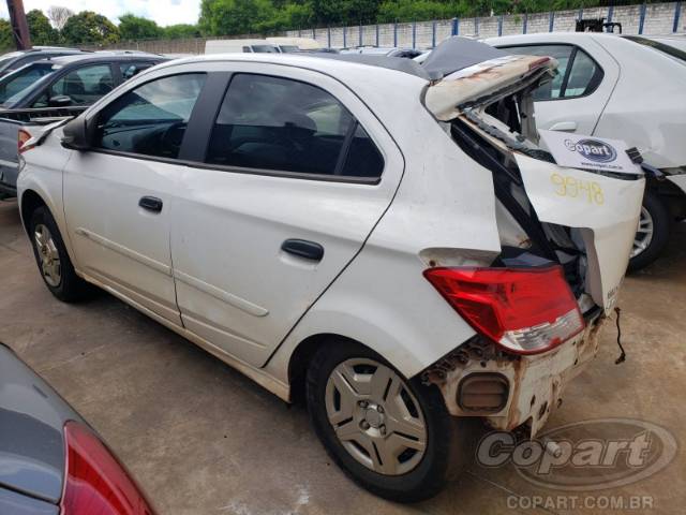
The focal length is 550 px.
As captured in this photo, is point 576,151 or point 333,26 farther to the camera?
point 333,26

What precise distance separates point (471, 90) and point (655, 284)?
9.44ft

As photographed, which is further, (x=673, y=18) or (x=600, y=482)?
(x=673, y=18)

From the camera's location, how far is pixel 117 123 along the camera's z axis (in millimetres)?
3199

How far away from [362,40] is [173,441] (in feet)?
115

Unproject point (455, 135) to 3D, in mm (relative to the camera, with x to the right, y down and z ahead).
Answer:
(404, -438, 1997)

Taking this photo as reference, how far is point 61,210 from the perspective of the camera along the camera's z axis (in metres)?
3.46

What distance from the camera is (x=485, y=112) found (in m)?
2.31

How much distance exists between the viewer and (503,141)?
6.48 feet

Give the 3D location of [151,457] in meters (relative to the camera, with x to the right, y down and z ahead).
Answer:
(-0.85, 0.89, 2.46)

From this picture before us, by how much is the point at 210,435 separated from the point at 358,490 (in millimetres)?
777

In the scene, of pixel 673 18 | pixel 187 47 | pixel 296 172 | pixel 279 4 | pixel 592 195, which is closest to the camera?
pixel 592 195

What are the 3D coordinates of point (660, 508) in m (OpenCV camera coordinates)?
(1.23, 0.97, 2.15)

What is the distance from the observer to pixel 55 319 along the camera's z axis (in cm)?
376

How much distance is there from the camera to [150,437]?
2.59 metres

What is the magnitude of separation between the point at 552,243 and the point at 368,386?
89 cm

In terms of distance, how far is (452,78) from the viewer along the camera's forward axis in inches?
81.0

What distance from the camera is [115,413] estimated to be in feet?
9.07

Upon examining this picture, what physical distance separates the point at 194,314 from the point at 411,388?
1251 millimetres

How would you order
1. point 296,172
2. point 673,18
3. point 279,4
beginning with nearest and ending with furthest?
1. point 296,172
2. point 673,18
3. point 279,4

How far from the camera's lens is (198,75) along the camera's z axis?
107 inches

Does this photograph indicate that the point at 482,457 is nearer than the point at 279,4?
Yes

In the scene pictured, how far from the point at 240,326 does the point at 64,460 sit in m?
1.29
